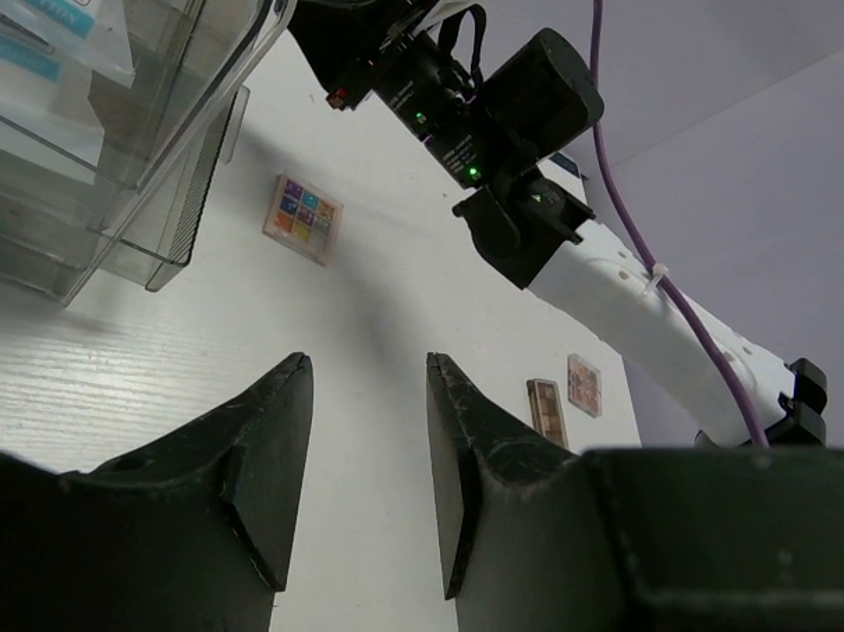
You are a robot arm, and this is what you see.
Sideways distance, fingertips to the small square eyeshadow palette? Something like 3.0 in left.
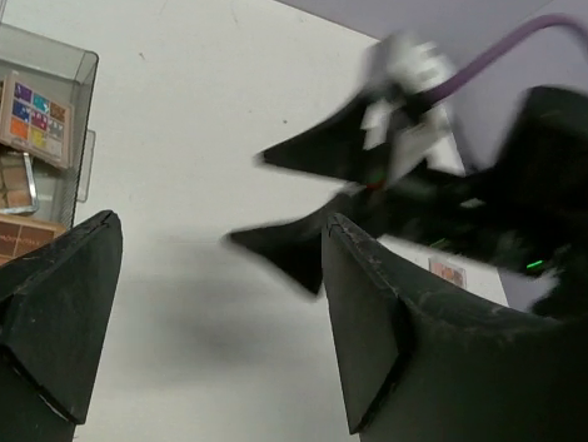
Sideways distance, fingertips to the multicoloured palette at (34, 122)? Something like 6.9 in left.
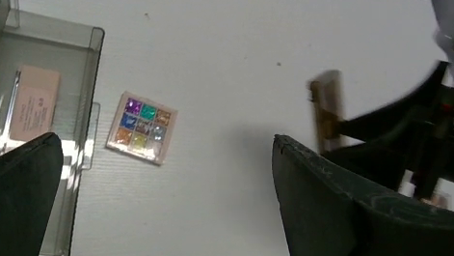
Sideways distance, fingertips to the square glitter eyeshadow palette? Something like 1.6 in left.
